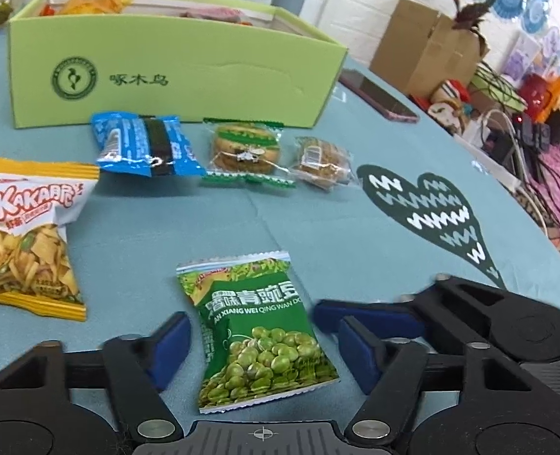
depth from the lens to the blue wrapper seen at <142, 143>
It's 8.4 in away.
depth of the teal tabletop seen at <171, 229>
It's 8.2 in away.
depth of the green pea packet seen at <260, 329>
It's 5.6 in away.
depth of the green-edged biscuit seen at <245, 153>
It's 9.9 in away.
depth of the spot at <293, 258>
It's 8.7 in away.
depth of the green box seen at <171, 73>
It's 10.1 in away.
